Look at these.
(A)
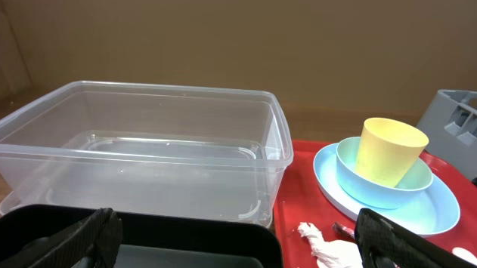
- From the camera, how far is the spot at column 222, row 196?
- The spot at column 222, row 196 sits 0.283 metres from the camera.
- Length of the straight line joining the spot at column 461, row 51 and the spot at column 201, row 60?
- The actual distance between the spot at column 461, row 51 and the spot at column 201, row 60 is close to 0.573 metres.
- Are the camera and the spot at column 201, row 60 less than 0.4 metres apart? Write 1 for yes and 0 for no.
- 0
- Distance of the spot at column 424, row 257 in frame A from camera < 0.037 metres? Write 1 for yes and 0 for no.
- 0
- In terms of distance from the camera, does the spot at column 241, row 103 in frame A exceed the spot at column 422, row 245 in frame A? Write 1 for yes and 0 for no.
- 1
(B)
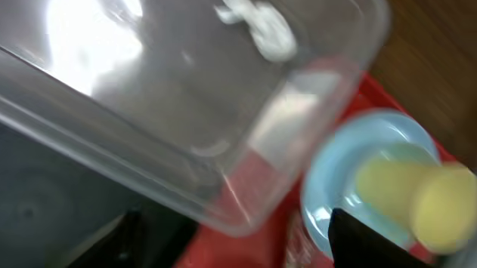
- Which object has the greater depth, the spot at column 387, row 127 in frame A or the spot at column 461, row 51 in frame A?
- Of the spot at column 387, row 127 in frame A and the spot at column 461, row 51 in frame A, the one farther from the camera is the spot at column 461, row 51 in frame A.
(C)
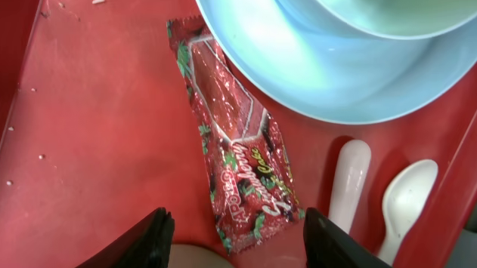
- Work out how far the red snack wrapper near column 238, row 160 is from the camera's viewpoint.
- The scene depth at the red snack wrapper near column 238, row 160 is 0.143 metres.
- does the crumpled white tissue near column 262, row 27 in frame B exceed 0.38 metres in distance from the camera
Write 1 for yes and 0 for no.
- 0
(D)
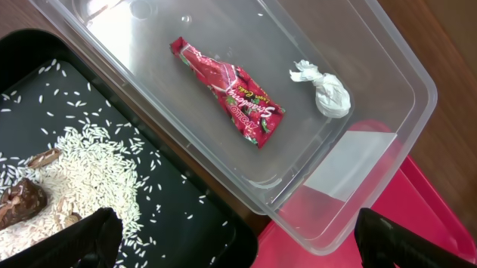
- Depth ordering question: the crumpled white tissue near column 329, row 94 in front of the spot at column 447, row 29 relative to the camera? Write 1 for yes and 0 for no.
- 1
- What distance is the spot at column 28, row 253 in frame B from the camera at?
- The camera is separated from the spot at column 28, row 253 in frame B by 0.225 metres.
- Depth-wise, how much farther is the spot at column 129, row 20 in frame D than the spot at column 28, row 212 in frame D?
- The depth offset of the spot at column 129, row 20 in frame D relative to the spot at column 28, row 212 in frame D is 0.047 metres.
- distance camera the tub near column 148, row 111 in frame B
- The distance between the lens and the tub near column 148, row 111 in frame B is 0.232 metres.
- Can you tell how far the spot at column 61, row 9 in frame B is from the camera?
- The scene depth at the spot at column 61, row 9 in frame B is 0.205 metres.
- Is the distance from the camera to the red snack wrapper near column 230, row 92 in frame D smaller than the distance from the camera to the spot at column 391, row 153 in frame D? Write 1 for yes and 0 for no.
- 0
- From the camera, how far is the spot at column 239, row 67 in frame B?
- Relative to the camera, the spot at column 239, row 67 in frame B sits at a depth of 0.245 metres.
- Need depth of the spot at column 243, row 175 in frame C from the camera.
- In camera coordinates, the spot at column 243, row 175 in frame C has a depth of 0.144 metres.
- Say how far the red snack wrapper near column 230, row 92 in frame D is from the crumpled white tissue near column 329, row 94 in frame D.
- The vector from the red snack wrapper near column 230, row 92 in frame D to the crumpled white tissue near column 329, row 94 in frame D has a length of 0.108 metres.
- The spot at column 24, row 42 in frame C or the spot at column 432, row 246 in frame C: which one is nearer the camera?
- Of the spot at column 24, row 42 in frame C and the spot at column 432, row 246 in frame C, the shallower in depth is the spot at column 24, row 42 in frame C.
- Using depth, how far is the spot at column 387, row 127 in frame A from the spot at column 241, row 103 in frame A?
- The segment joining the spot at column 387, row 127 in frame A and the spot at column 241, row 103 in frame A has a length of 0.213 metres.
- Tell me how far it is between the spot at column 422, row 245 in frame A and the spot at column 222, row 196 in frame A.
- The actual distance between the spot at column 422, row 245 in frame A and the spot at column 222, row 196 in frame A is close to 0.233 metres.
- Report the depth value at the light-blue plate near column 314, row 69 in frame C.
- The distance from the camera to the light-blue plate near column 314, row 69 in frame C is 0.145 metres.
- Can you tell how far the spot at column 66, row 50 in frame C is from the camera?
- The spot at column 66, row 50 in frame C appears at a camera distance of 0.127 metres.
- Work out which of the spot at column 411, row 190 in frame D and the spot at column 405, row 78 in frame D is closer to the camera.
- Between the spot at column 405, row 78 in frame D and the spot at column 411, row 190 in frame D, the nearer to the camera turns out to be the spot at column 405, row 78 in frame D.
